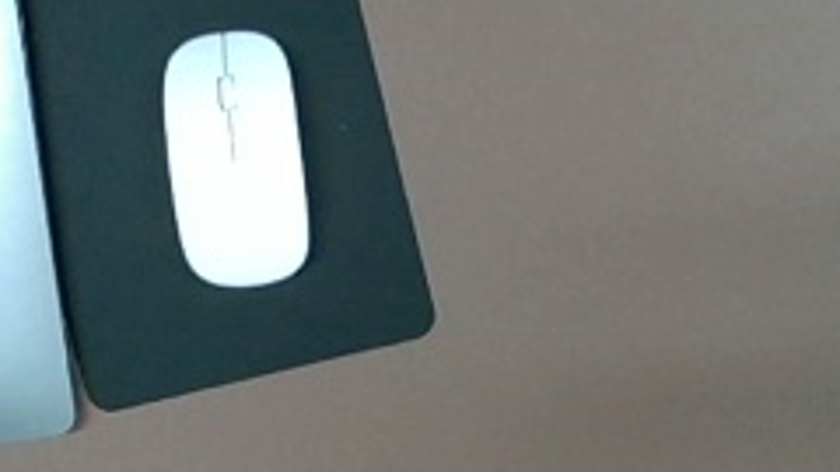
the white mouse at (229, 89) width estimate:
0.059 metres
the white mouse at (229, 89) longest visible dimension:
0.113 metres
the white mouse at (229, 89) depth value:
0.596 metres
